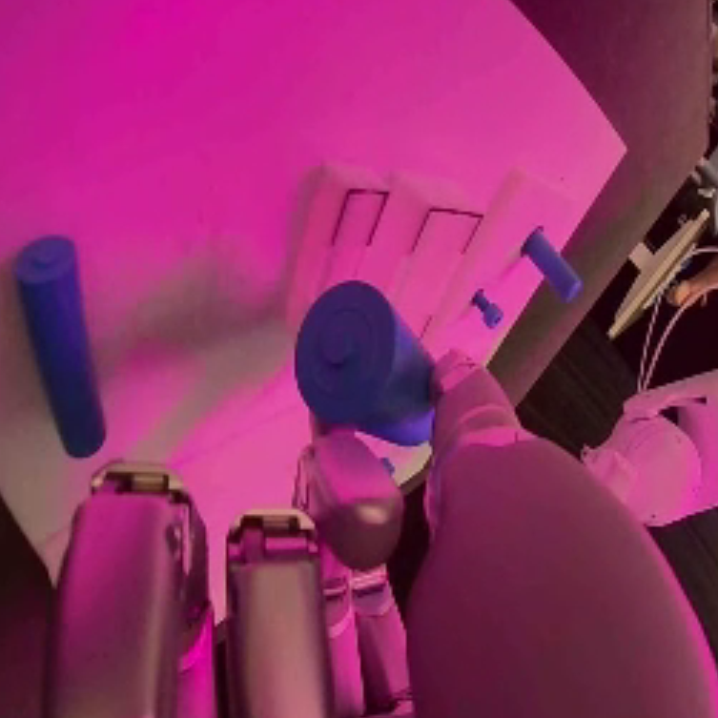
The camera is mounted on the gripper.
In camera coordinates, pixel <147, 447> has a depth of 5.4 inches.
Measured from the camera, the farther of pixel <544, 95> and pixel <693, 390> is pixel <693, 390>.
Relative to the camera, pixel <484, 281> sits at a depth of 9.9 inches.
Relative to the camera, pixel <321, 70> sits at a depth of 4.0 inches.
The distance between the camera and pixel <187, 373> comes out to 5.3 inches.
